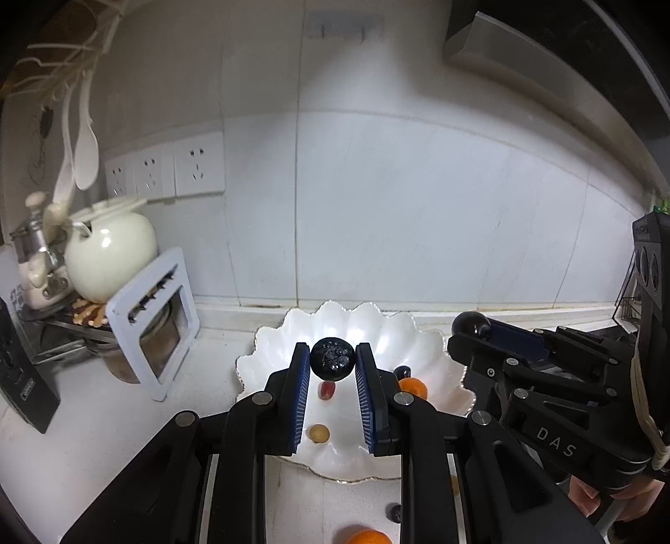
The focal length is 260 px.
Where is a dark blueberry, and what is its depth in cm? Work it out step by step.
Location: (331, 357)
Opposite edges: (331, 380), (333, 337)
Apparent size = sqrt((333 - 331)**2 + (380 - 337)**2) = 43 px
True size ~ 2.1 cm
Depth = focal length * true size / apparent size = 260 * 2.1 / 43 = 12.7 cm
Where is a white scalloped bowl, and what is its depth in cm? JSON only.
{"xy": [394, 337], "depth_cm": 39.3}
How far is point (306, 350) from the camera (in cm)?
11.2
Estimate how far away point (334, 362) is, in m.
0.115
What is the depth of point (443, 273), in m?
0.411
